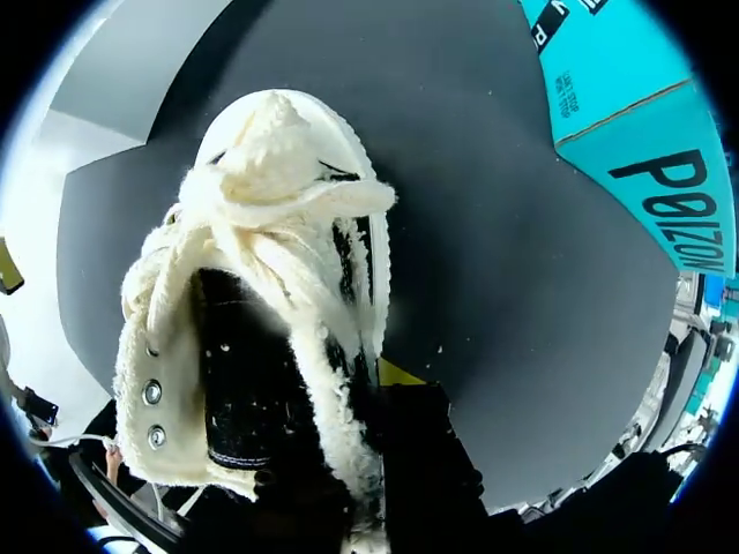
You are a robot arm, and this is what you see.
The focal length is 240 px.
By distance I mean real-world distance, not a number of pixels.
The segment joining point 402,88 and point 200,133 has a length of 6.5 inches.
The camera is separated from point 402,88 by 5.3 inches.
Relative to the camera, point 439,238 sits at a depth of 5.8 inches.
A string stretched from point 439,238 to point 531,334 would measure 4.2 inches.
